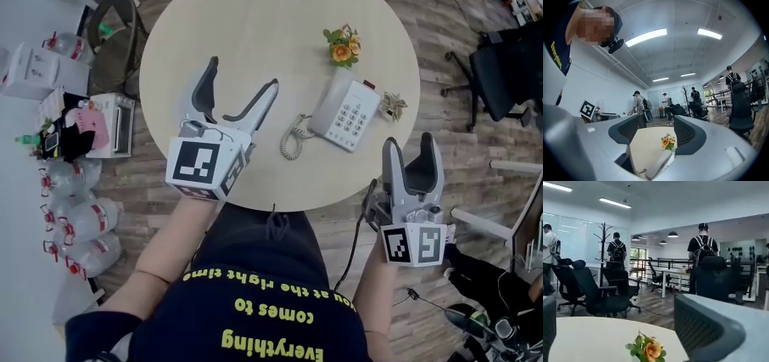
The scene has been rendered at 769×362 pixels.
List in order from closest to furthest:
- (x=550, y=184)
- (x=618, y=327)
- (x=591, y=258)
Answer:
(x=618, y=327), (x=550, y=184), (x=591, y=258)

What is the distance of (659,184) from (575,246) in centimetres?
377.3

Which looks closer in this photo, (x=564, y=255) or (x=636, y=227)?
(x=564, y=255)

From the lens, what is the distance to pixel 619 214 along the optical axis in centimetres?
516.4

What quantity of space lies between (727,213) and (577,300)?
163.67 inches

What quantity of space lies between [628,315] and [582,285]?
1149 millimetres

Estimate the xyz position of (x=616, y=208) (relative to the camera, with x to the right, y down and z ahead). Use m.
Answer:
(-1.589, -2.657, 4.999)

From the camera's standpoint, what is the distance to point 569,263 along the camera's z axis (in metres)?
1.775

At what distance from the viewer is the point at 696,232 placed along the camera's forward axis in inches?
204.85

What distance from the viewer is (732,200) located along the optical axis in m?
3.252

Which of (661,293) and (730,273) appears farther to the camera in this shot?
(661,293)

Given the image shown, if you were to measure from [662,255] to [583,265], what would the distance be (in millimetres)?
4421

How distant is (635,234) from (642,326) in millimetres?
5251

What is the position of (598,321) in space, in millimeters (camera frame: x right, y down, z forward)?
(-312, 303, 728)

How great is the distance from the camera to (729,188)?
3.223m

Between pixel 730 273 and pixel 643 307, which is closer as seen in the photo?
pixel 730 273

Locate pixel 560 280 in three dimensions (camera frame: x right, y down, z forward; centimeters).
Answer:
(-158.4, 23.4, 190.6)

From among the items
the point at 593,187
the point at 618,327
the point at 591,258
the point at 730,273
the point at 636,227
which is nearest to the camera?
the point at 618,327

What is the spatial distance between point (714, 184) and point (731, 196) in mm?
637

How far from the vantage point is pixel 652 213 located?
4.992m

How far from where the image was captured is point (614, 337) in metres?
0.607

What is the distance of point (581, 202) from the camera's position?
3.776 m

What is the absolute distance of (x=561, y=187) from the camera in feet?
7.540
